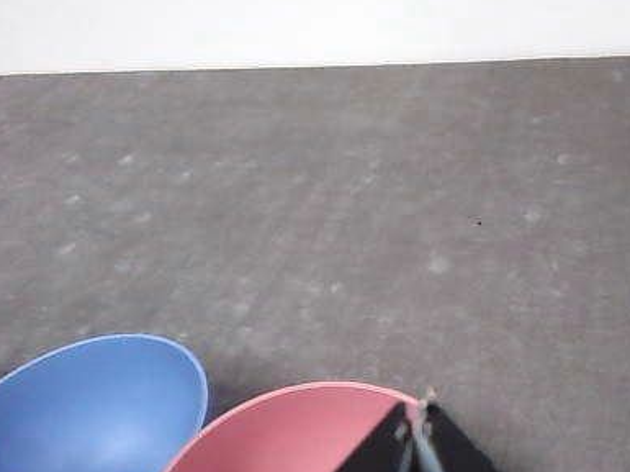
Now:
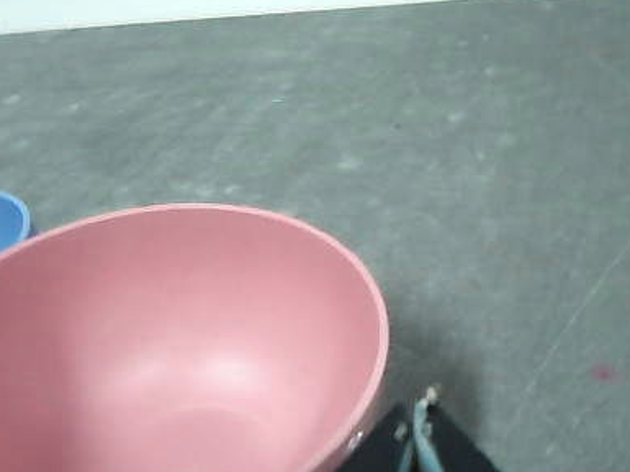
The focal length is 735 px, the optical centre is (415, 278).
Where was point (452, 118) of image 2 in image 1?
[529, 217]
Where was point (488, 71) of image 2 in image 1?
[560, 159]
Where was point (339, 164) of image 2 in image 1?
[429, 265]
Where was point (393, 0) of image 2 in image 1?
[468, 56]
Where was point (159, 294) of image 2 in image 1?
[306, 444]
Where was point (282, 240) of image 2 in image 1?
hidden
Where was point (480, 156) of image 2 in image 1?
[555, 267]
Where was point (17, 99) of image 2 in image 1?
[131, 160]
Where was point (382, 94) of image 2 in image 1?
[463, 180]
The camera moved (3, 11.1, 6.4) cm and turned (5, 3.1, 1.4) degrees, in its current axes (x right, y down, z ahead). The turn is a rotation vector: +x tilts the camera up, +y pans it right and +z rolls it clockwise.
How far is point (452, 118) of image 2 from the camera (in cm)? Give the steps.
In image 1: (529, 217)
Lens distortion: small
Without the rotation = (529, 217) rotated by (-5, -3.1, -1.4) degrees = (487, 279)
Shift in y = 279 - 118 = 161 px
Pixels from centre = 279 - 278 = 1 px
Depth = (focal length * move down - pixels from centre * move ahead) / shift = (735 * 11.1 - 1 * 6.4) / 161 = (8158.5 - 6.4) / 161 = 8152.1 / 161 = 50.6 cm
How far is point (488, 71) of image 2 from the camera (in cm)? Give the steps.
In image 1: (560, 159)
Lens distortion: small
Without the rotation = (560, 159) rotated by (-5, -3.1, -1.4) degrees = (516, 222)
Shift in y = 222 - 71 = 151 px
Pixels from centre = 222 - 278 = -56 px
Depth = (focal length * move down - pixels from centre * move ahead) / shift = (735 * 11.1 - (-56) * 6.4) / 151 = (8158.5 - (-358.4)) / 151 = 8516.9 / 151 = 56.4 cm
